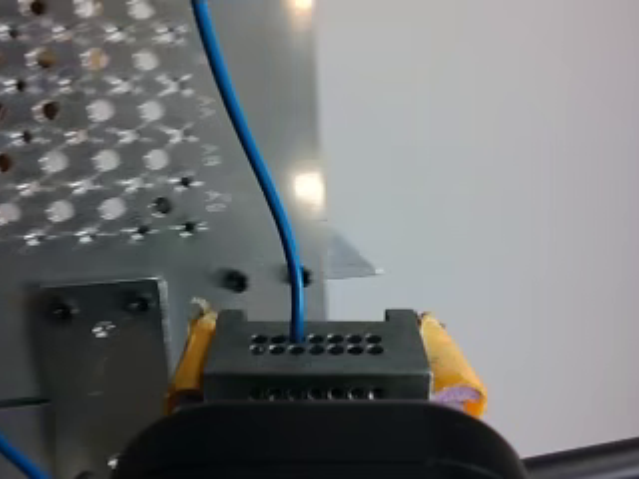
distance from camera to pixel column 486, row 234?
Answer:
About 33.2 centimeters.
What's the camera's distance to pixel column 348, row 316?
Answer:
About 32.1 centimeters.
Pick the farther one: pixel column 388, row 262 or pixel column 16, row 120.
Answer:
Pixel column 388, row 262.
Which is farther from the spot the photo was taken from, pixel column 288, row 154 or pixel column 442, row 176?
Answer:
Pixel column 442, row 176.
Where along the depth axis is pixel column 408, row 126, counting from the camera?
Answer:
About 30.9 centimeters.
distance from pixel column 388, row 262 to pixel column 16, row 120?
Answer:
About 18.8 centimeters.
